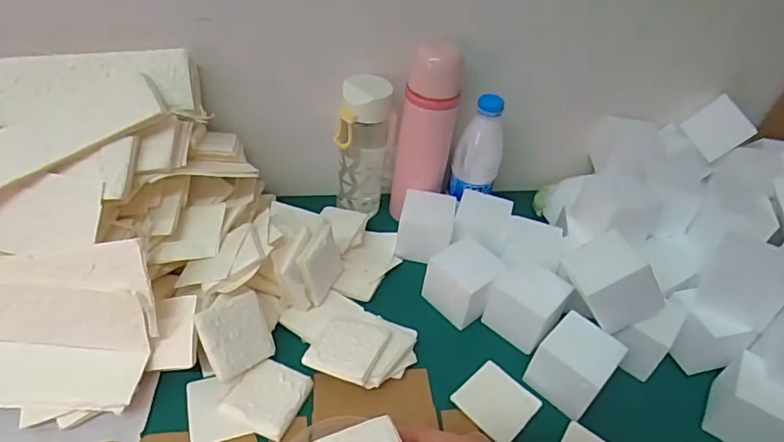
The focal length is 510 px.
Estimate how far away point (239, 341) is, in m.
0.497
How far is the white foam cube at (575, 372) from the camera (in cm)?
52.1
